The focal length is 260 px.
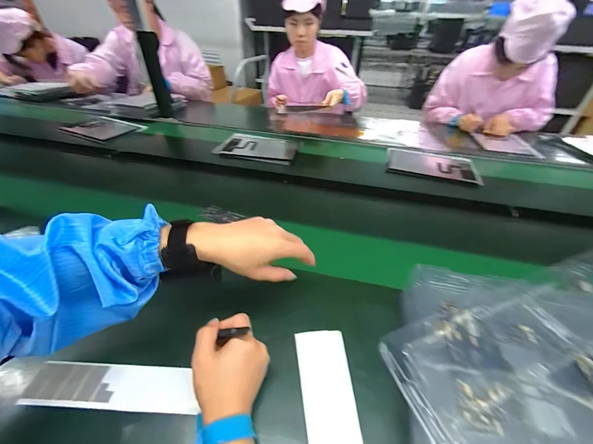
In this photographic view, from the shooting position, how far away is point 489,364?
29.1cm

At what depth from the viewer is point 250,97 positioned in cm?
212.3

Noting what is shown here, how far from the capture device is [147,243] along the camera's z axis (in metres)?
0.283

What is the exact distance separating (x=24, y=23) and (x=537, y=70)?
8.737 feet

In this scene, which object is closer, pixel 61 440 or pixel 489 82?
pixel 61 440

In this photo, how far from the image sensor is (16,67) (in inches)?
65.00

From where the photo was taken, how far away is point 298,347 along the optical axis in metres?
0.366

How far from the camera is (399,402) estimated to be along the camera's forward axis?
12.21 inches

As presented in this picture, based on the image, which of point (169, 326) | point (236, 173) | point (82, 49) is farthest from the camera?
point (82, 49)

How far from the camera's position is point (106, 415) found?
300mm

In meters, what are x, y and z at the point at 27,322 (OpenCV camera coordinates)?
(-0.280, 0.105, 0.271)

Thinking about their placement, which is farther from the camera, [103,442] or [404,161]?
[404,161]

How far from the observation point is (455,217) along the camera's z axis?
690 mm

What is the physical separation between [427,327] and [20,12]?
8.129 feet

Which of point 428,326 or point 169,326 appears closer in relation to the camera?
point 428,326

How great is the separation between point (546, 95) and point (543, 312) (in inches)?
49.48

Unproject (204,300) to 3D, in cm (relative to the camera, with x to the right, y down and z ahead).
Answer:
(-15.7, 13.4, 44.6)

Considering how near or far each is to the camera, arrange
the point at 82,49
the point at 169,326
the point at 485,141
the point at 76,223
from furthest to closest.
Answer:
the point at 82,49, the point at 485,141, the point at 169,326, the point at 76,223

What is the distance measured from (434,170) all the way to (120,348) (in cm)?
87.1

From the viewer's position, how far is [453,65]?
1.183m

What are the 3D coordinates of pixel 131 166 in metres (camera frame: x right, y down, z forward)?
(-0.521, -0.174, 0.823)

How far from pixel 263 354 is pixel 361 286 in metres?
0.210

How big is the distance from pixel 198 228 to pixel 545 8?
1.292 meters
